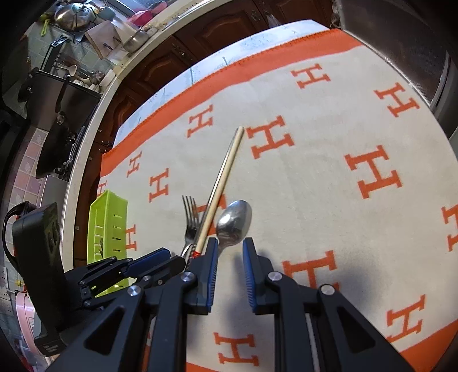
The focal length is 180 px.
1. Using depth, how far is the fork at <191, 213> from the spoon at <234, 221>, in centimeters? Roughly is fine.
About 7cm
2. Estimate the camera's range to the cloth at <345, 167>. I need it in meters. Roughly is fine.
About 0.13m
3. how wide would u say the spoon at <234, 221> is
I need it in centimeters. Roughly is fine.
About 3cm
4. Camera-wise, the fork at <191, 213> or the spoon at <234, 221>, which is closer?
The spoon
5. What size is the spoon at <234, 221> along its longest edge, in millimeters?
About 53mm
